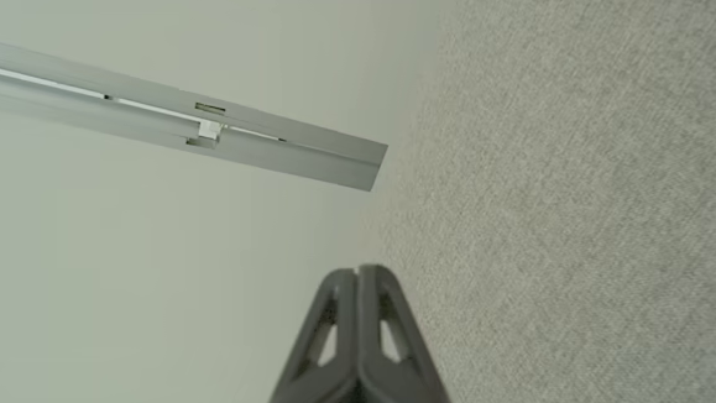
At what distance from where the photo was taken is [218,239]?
81.4cm

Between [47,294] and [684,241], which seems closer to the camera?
[684,241]

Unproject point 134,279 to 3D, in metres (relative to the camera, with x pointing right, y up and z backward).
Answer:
(-0.307, -0.109, -0.824)

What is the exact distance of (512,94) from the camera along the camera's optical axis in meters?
0.274

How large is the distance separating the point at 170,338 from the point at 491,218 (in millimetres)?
734

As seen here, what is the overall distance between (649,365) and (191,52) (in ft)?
2.059

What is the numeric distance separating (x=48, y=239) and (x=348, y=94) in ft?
1.388

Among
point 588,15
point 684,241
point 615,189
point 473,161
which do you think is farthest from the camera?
point 473,161

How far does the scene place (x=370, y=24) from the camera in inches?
27.87

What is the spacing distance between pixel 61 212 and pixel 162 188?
130 millimetres

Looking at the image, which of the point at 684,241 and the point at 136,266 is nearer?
the point at 684,241

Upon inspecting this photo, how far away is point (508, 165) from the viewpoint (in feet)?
0.854

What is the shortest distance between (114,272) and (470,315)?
0.669m

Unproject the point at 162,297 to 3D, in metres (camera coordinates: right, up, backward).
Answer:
(-0.276, -0.137, -0.849)

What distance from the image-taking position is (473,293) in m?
0.263

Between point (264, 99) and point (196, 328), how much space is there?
0.365m

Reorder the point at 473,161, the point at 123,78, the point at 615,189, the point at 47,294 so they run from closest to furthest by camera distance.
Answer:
the point at 615,189 < the point at 473,161 < the point at 123,78 < the point at 47,294

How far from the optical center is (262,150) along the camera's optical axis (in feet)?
2.499

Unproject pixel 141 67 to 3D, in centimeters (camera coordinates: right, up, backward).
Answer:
(-24.6, 15.2, -69.5)

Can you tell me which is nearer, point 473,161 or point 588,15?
point 588,15

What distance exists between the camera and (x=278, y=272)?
0.860m

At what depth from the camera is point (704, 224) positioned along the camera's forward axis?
16.5cm

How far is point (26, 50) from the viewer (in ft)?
2.159
